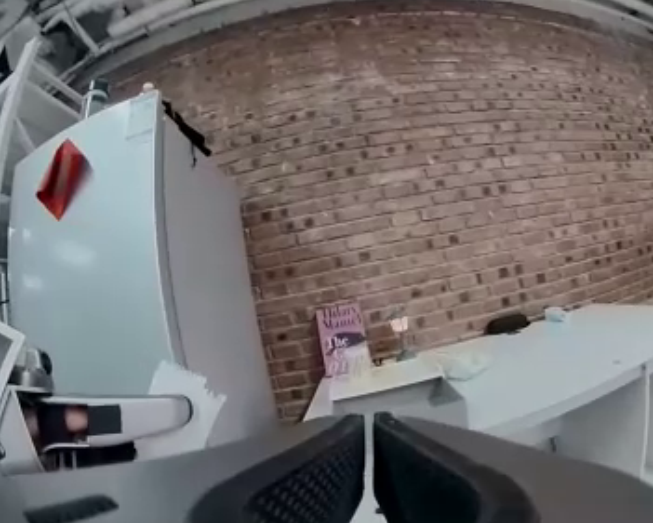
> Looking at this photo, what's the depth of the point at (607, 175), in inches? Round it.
39
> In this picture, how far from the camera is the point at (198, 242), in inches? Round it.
26
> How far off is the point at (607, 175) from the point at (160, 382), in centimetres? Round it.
183
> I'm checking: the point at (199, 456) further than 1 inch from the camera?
yes
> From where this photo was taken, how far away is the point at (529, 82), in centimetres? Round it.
109
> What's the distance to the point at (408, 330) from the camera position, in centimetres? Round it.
101
